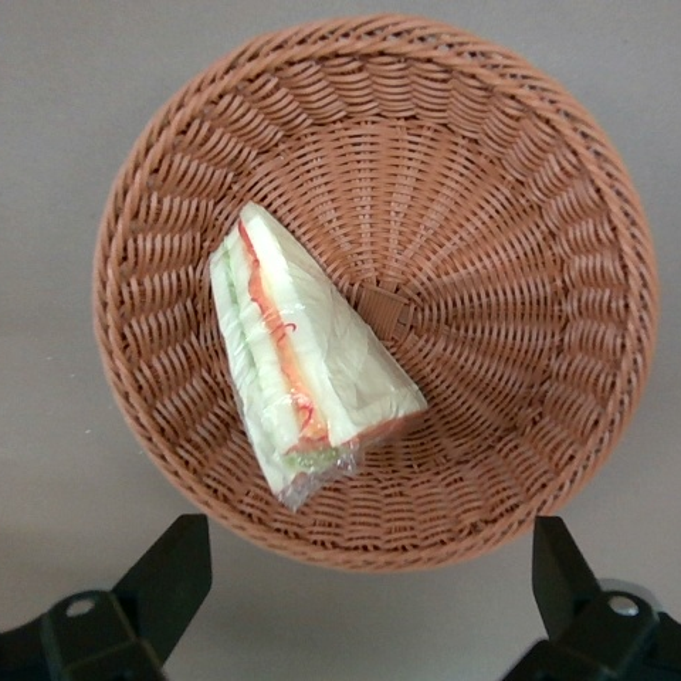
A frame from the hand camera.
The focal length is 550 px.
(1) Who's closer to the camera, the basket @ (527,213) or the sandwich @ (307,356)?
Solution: The basket @ (527,213) and the sandwich @ (307,356) differ in depth, and the closer of them is the sandwich.
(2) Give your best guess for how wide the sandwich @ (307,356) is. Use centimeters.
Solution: The real-world width of the sandwich @ (307,356) is close to 7.1 centimeters.
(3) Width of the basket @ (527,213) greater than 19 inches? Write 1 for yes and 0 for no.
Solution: 0
